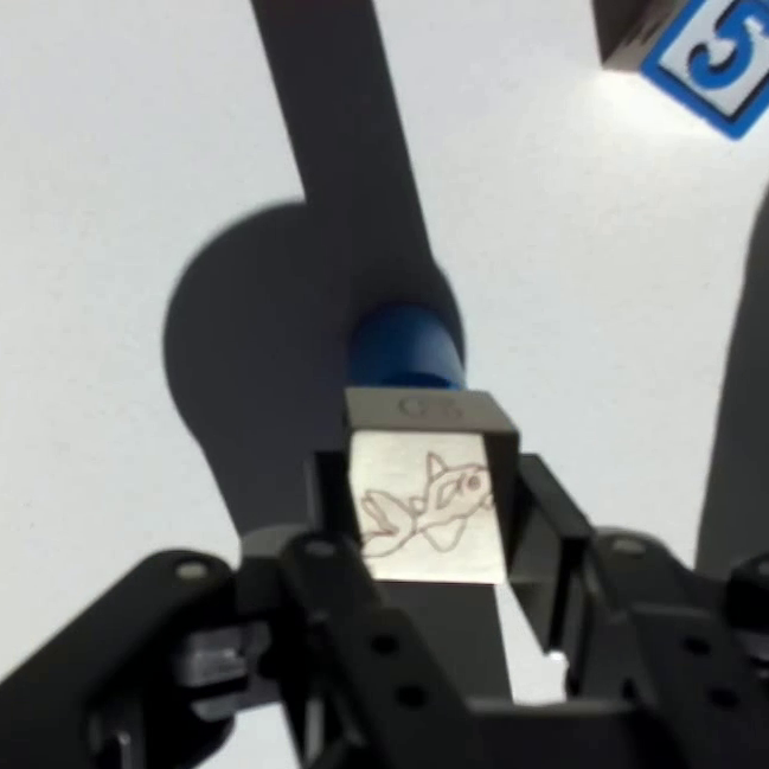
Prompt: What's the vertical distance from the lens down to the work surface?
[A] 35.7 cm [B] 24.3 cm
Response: [B]

